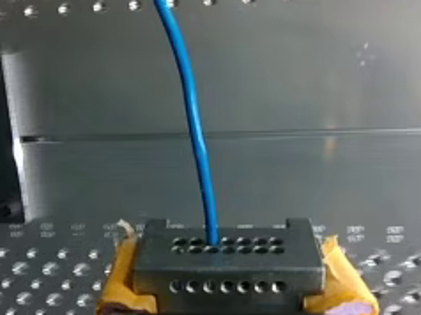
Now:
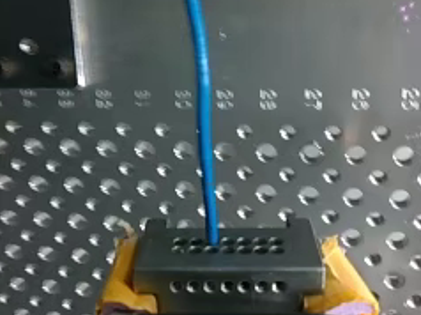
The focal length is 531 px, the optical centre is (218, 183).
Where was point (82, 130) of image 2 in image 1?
[30, 254]
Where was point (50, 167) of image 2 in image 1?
[4, 284]
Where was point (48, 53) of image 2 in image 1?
[0, 199]
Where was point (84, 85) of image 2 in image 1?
[30, 220]
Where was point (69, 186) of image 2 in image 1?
[21, 299]
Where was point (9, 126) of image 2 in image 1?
out of view
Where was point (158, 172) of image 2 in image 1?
[93, 287]
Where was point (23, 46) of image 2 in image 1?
out of view
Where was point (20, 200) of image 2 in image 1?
out of view
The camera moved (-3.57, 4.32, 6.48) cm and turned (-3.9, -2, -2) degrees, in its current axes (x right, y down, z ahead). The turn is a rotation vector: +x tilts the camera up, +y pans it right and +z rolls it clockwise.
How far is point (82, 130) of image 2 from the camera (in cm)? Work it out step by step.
Same point in image 1: (30, 254)
Lens distortion: small
Without the rotation = (30, 254) rotated by (3.9, 2, 2) degrees = (50, 211)
Parallax in y = 211 - 130 = 81 px
Pixels from centre = 211 - 183 = 28 px
Depth = (focal length * move down - pixels from centre * move ahead) / parallax = (531 * 4.32 - 28 * 6.48) / 81 = (2293.92 - 181.44) / 81 = 2112.48 / 81 = 26.1 cm
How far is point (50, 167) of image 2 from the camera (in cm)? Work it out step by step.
Same point in image 1: (4, 284)
Lens distortion: small
Without the rotation = (4, 284) rotated by (3.9, 2, 2) degrees = (25, 239)
Parallax in y = 239 - 167 = 72 px
Pixels from centre = 239 - 183 = 56 px
Depth = (focal length * move down - pixels from centre * move ahead) / parallax = (531 * 4.32 - 56 * 6.48) / 72 = (2293.92 - 362.88) / 72 = 1931.04 / 72 = 26.8 cm
